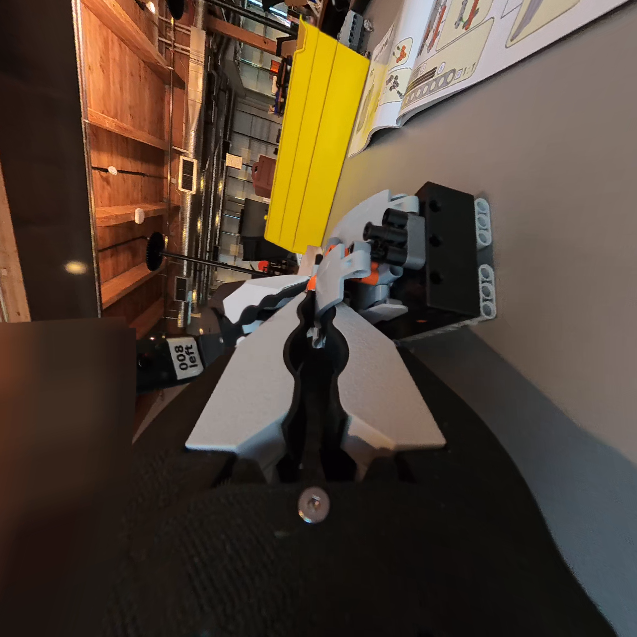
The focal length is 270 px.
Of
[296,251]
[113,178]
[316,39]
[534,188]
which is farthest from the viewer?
[113,178]

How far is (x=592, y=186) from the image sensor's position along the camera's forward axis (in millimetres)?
82

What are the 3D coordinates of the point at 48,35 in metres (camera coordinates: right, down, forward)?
(-2.059, -2.165, 2.041)

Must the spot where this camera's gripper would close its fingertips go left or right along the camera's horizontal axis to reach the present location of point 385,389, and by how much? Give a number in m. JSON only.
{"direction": "right", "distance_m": 0.021}

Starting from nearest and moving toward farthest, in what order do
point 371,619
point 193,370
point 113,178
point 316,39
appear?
1. point 371,619
2. point 193,370
3. point 316,39
4. point 113,178

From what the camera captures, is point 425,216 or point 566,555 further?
point 425,216

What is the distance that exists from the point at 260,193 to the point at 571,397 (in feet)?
10.439

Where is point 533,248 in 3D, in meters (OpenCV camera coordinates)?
(0.078, -0.025, 0.097)

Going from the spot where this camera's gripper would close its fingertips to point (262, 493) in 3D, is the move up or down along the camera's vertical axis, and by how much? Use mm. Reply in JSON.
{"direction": "down", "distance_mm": 47}

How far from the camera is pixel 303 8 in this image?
2.965m

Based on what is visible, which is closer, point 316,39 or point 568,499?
point 568,499

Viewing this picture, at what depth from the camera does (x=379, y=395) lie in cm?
7.7

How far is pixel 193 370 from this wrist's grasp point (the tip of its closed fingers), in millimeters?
166

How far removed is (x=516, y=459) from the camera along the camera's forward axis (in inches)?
3.55

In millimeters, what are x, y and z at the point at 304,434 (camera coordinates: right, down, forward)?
(-14, 112, 257)

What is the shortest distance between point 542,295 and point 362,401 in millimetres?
73

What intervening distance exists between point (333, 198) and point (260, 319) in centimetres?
30.6

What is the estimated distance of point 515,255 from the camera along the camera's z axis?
0.340 ft

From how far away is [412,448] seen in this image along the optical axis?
0.209 ft

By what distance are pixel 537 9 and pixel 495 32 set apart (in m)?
0.025

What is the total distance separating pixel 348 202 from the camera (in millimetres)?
356

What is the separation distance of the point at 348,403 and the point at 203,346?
0.229 m

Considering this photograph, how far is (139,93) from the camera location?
461.5 cm

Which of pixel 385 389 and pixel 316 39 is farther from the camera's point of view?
pixel 316 39

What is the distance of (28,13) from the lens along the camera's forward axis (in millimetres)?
1955

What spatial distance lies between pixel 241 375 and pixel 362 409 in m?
0.038

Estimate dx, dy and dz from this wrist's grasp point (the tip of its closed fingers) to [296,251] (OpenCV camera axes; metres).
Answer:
(-0.039, -0.108, 0.333)
